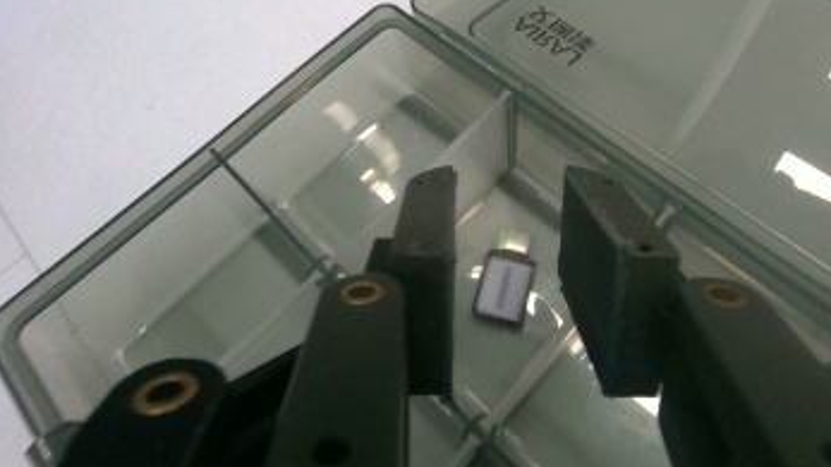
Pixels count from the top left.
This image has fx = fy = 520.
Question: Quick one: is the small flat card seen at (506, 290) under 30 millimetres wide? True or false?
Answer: true

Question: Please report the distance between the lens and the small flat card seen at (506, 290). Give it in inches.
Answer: approximately 6 inches

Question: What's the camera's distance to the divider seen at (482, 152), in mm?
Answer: approximately 143 millimetres

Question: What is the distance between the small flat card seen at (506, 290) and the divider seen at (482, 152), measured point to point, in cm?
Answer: approximately 4 centimetres

